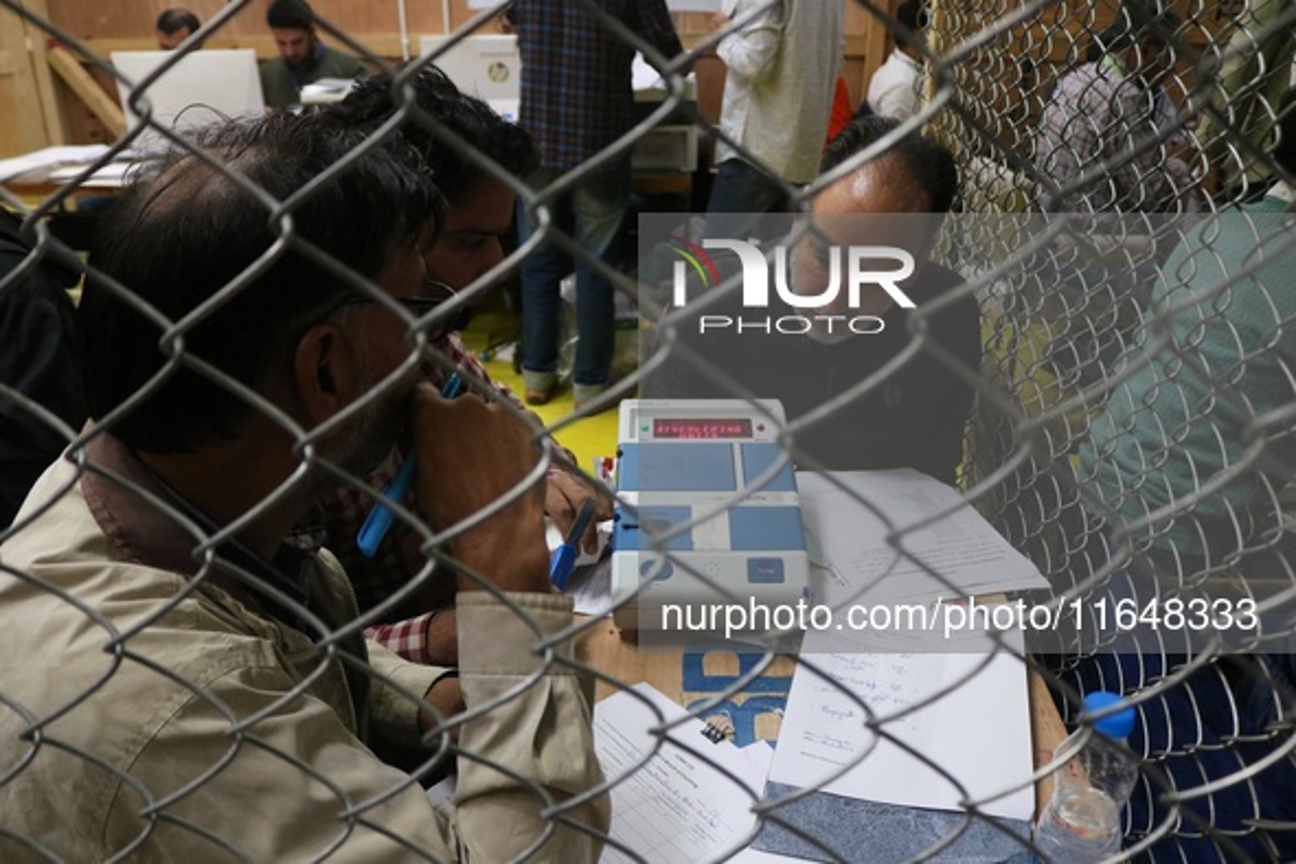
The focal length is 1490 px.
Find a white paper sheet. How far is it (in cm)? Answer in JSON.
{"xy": [917, 722], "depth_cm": 121.4}
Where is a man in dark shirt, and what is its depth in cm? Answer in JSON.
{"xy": [867, 340], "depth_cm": 182.9}
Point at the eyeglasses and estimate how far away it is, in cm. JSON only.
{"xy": [419, 308], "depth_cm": 109.1}
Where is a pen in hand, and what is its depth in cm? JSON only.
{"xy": [398, 487], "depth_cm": 113.8}
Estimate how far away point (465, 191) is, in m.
1.529
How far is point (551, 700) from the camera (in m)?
1.070
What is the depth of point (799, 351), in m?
1.872
